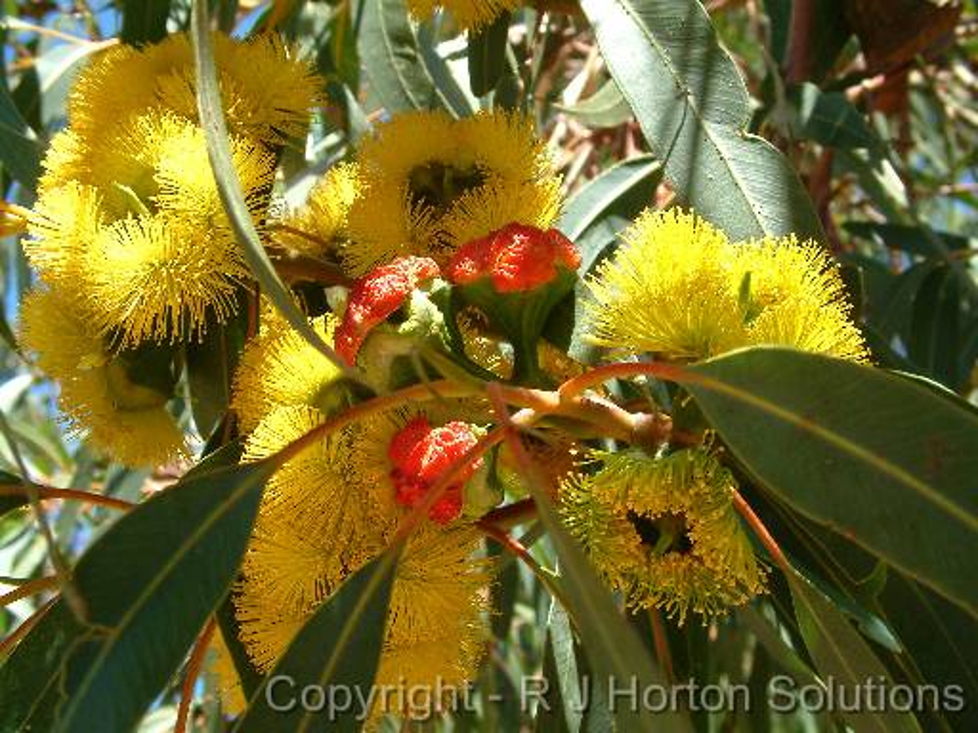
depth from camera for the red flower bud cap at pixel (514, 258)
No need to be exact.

roughly 0.43 meters

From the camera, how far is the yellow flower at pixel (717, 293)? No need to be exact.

roughly 0.41 meters

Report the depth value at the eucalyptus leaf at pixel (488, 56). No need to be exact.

roughly 0.58 meters

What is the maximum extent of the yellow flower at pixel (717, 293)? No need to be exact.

roughly 0.05 meters

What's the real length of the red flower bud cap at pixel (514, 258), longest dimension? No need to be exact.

roughly 0.03 meters

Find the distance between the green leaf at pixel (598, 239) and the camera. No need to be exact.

roughly 0.54 meters

